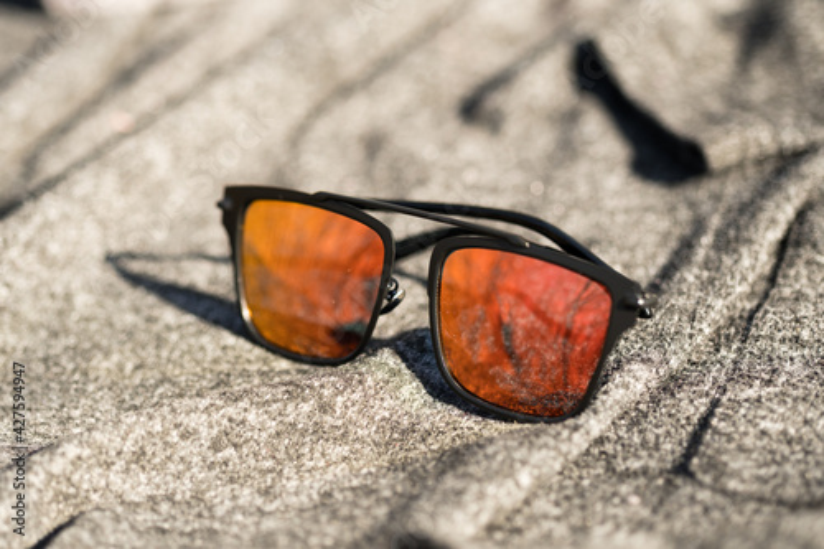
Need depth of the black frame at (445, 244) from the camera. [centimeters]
31.5 cm

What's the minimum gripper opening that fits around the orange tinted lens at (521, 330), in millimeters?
58 mm

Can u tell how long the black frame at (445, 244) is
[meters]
0.138 m

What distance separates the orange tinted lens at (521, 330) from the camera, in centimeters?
31.4 cm

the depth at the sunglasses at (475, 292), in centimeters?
31.9 cm

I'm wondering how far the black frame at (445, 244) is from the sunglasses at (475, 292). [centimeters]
1.9 cm

